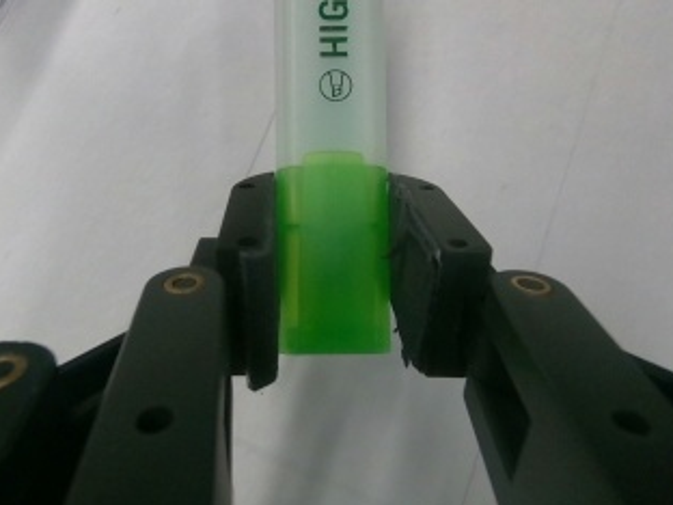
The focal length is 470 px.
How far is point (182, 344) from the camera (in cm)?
6.3
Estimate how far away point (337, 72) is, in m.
0.10
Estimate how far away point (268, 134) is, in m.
0.15
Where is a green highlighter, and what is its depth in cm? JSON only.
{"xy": [333, 178], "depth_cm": 9.1}
